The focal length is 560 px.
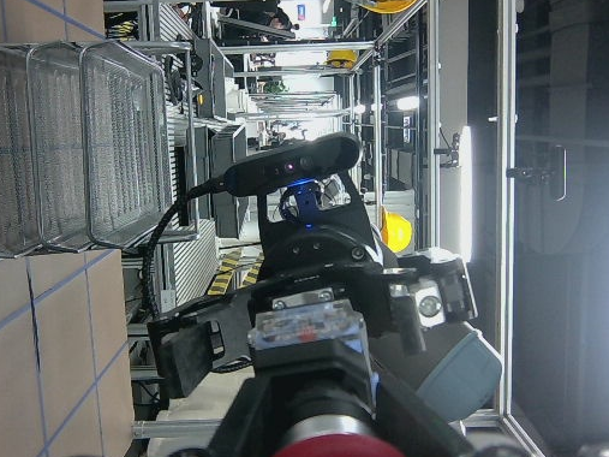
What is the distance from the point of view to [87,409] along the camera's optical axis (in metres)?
1.055

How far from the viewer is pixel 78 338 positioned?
3.385ft

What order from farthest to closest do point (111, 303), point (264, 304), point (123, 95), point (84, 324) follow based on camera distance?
point (111, 303) → point (84, 324) → point (123, 95) → point (264, 304)

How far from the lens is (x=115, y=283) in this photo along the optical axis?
4.104 ft

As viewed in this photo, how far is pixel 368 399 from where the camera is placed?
166 millimetres

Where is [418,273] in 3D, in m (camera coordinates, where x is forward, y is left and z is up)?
(0.255, -0.051, -0.020)

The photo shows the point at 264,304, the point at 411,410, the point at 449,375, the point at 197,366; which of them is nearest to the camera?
the point at 411,410

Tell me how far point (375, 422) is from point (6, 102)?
755mm

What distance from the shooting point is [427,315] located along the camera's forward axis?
275mm

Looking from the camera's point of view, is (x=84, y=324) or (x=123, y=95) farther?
(x=84, y=324)

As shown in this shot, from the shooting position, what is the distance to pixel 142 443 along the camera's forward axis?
1399mm

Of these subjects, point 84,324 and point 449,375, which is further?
point 84,324

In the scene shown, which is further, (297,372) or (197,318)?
(197,318)

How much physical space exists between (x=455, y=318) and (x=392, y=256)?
4.9 cm

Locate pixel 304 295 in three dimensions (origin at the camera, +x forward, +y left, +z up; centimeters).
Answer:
(26.1, 0.0, -3.1)

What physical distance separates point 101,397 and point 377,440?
1.127 m

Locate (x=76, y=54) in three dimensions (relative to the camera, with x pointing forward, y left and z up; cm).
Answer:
(70.1, 29.3, 22.2)

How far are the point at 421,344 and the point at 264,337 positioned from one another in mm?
107

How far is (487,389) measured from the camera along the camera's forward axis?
0.442 m

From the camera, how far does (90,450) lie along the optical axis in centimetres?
106.9

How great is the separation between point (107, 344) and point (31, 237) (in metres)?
0.489

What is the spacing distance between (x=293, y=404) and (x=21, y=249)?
683 millimetres

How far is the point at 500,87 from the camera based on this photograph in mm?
1250
